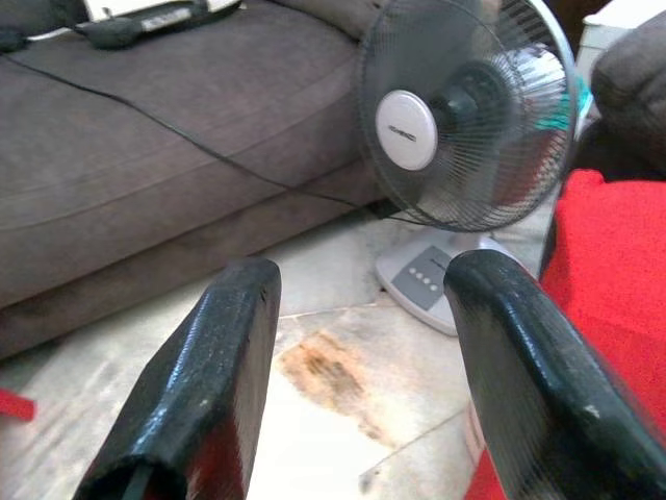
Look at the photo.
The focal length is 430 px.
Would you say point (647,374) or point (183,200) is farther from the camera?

Point (183,200) is deeper.

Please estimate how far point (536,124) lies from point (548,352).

~47.8 centimetres

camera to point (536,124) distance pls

Point (536,124) sits about 47.0 centimetres away.

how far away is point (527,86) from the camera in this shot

That's 45.8 centimetres.

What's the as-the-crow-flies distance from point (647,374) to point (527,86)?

Roughly 31.3 centimetres.

